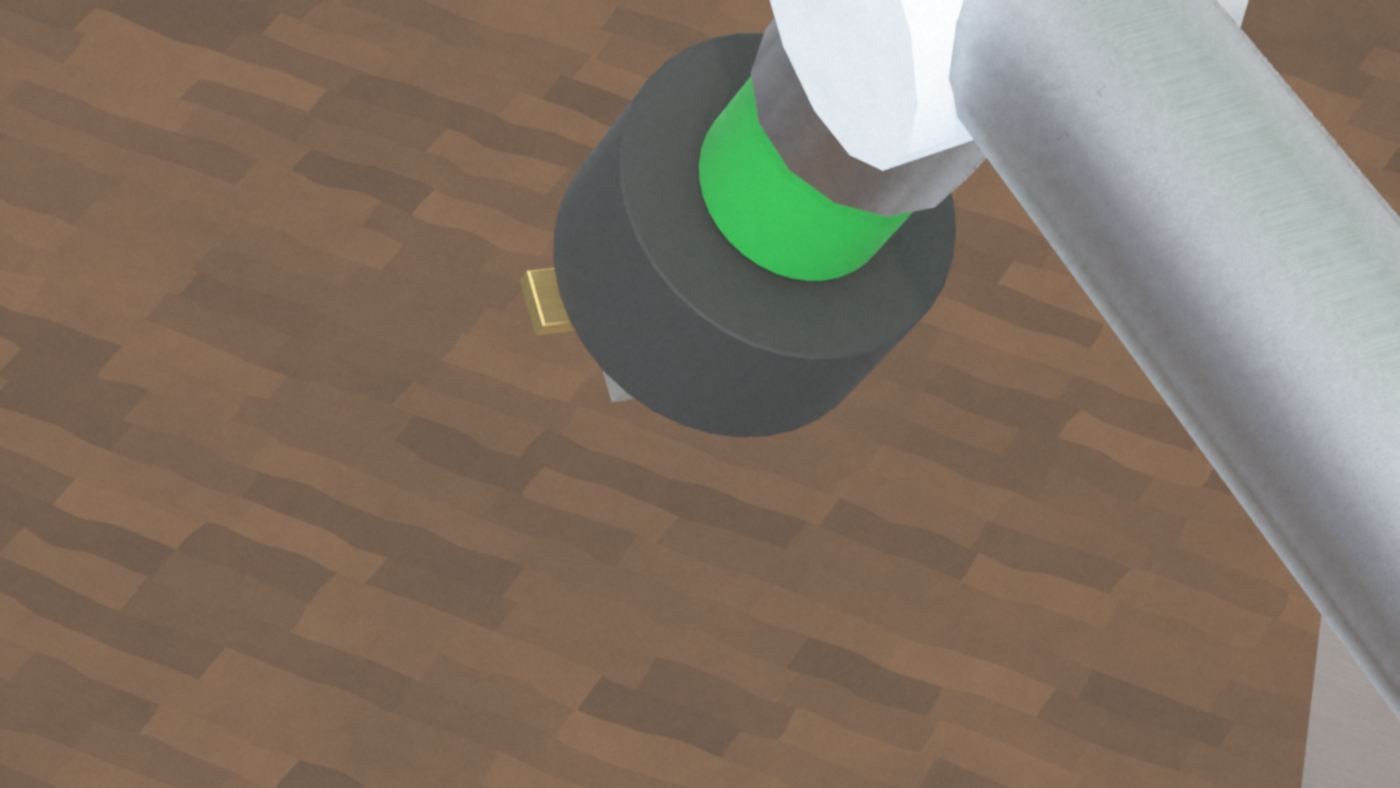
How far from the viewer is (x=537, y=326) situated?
1097 mm

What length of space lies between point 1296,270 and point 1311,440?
0.038 metres

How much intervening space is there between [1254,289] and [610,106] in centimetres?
173.9

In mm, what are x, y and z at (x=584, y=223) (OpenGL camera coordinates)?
(-26, 39, -1084)

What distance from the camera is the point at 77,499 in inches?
93.03

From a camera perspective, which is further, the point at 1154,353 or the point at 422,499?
the point at 422,499

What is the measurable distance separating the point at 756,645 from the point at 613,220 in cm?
122.9

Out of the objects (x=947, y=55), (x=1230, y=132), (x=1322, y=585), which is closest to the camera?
(x=1322, y=585)

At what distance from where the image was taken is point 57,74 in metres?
2.604

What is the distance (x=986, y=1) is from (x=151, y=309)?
1.565m

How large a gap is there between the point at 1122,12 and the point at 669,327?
0.607 feet

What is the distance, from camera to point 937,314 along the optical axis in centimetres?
245.6

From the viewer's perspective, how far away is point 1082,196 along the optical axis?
0.897 metres

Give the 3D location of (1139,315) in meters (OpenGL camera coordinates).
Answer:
(0.082, 0.015, -0.879)

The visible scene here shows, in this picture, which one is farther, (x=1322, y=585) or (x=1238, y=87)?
(x=1238, y=87)

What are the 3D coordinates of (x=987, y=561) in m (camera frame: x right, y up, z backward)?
(0.141, -0.082, -2.325)

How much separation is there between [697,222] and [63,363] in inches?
55.39

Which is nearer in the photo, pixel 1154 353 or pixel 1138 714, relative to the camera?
pixel 1154 353

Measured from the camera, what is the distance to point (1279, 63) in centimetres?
260.1

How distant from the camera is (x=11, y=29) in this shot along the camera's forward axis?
2633mm

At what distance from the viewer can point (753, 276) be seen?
1066 millimetres

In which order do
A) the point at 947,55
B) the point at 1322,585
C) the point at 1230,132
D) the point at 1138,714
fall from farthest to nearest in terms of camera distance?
1. the point at 1138,714
2. the point at 947,55
3. the point at 1230,132
4. the point at 1322,585

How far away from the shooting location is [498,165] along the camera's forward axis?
100.19 inches
